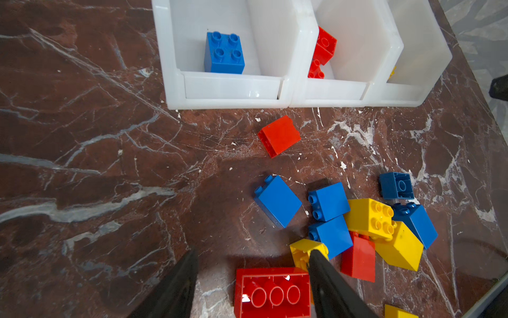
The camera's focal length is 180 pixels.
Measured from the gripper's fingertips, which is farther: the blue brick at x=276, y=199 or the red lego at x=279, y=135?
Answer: The red lego.
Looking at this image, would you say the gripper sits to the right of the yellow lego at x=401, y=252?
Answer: Nope.
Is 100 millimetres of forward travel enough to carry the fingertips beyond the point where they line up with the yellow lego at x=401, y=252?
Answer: Yep.
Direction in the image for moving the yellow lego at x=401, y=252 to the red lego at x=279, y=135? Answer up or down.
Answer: Up.
